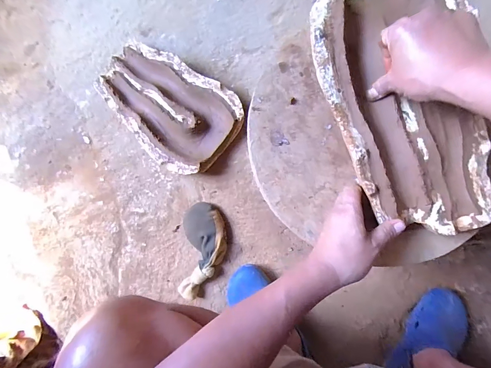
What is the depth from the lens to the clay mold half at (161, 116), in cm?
70.1
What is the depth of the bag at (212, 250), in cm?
68.1
